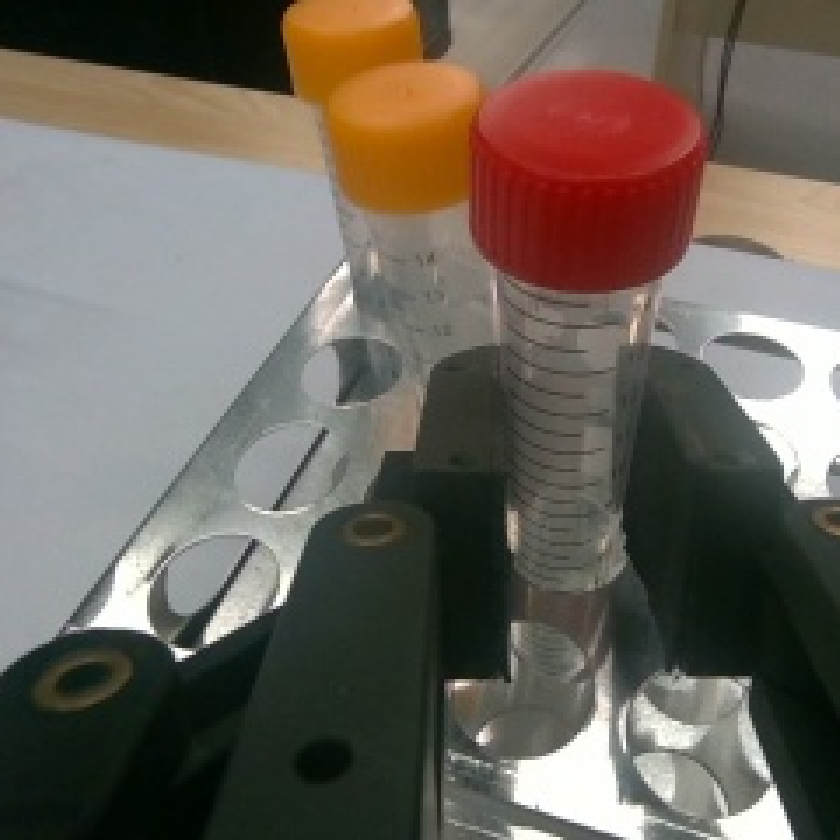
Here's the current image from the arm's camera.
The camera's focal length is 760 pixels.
Straight-line distance, the red cap seen at (586, 138) to the foremost orange-capped tube seen at (400, 113): 3.8 centimetres.
